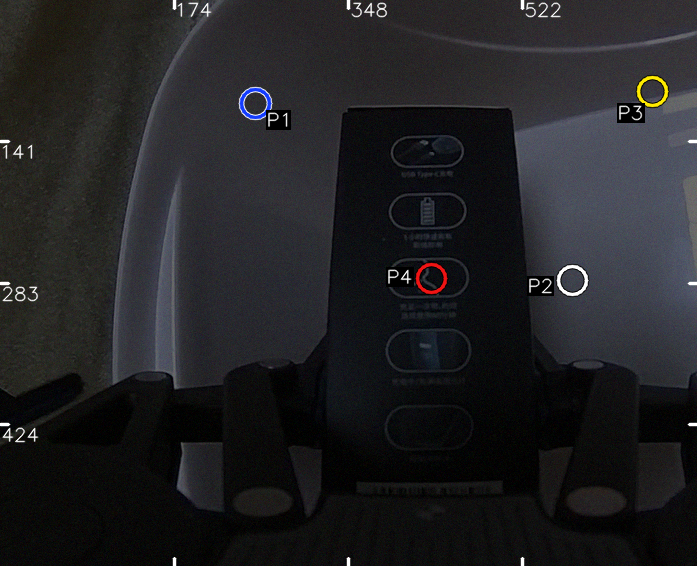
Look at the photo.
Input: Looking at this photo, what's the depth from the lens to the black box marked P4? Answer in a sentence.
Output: The black box marked P4 appears at a camera distance of 10.9 cm.
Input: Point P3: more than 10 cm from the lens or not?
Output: Yes.
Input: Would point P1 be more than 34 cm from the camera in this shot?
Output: No.
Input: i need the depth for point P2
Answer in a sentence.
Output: Point P2 is at a depth of 19.9 cm.
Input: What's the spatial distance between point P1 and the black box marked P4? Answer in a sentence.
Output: distance from point P1 to the black box marked P4 is roughly 9.8 cm
